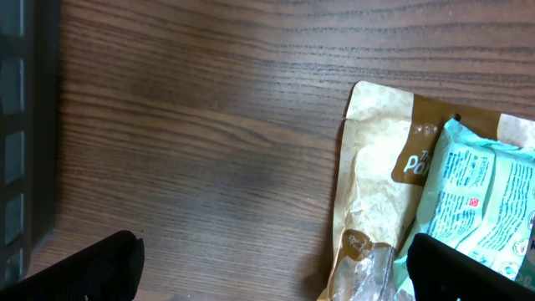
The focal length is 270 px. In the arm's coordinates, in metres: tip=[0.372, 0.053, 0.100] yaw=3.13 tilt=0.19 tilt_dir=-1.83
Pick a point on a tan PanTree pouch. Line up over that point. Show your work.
Tan PanTree pouch: pixel (396, 119)
Going straight down, the gripper lands at: (260, 158)
Offset right in the picture ≈ 0.094 m
Offset up in the picture ≈ 0.030 m
Picture right, in the arm's axes = (cos(yaw), sin(yaw)) = (cos(3.13), sin(3.13)) = (-1.000, 0.012)
Picture up, in the arm's axes = (-sin(yaw), cos(yaw)) = (-0.012, -1.000)
Move = offset right · picture right + offset up · picture up = 0.094 · (-1.000, 0.012) + 0.030 · (-0.012, -1.000) = (-0.094, -0.029) m
Target = tip + move = (0.372, 0.053) + (-0.094, -0.029) = (0.278, 0.024) m
Length of the move = √((-0.094)² + (-0.029)²) = 0.098 m
Lined up already (within 0.02 m)? 0.098 ≥ 0.02, so no
